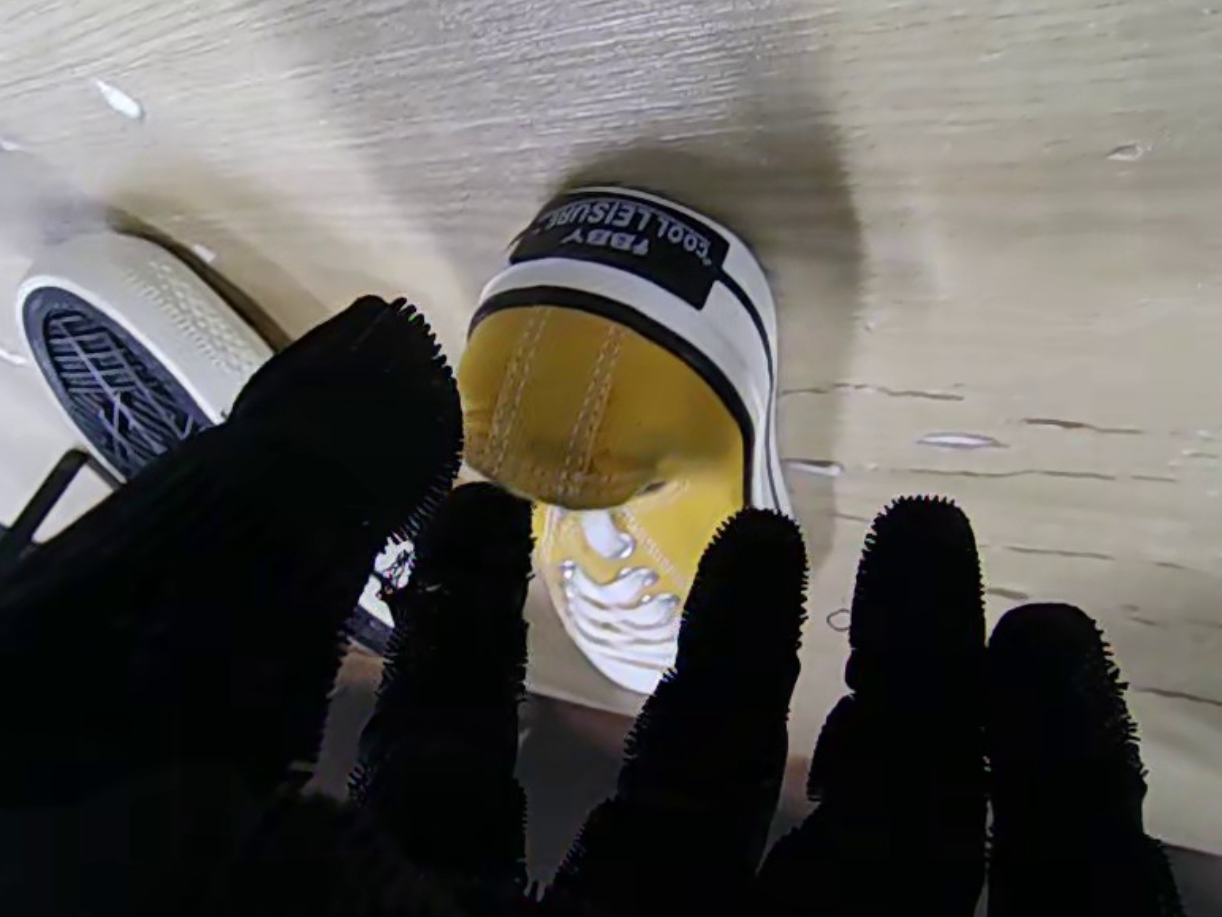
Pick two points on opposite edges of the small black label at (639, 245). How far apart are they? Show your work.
Physical span: about 4.0 cm
Opposite edges: (534, 221), (721, 265)
Apparent span = sqrt((721 - 534)^2 + (265 - 221)^2) = 192 px
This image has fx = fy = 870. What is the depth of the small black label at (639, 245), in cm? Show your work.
Distance from the camera = focal length * physical span / apparent span = 870 * 4.0 / 192 = 18.1 cm
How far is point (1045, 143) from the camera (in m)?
0.141
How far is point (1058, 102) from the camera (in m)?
0.134
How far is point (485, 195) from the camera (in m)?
0.202
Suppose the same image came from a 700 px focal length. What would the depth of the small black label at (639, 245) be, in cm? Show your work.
Distance from the camera = focal length * physical span / apparent span = 700 * 4.0 / 192 = 14.6 cm
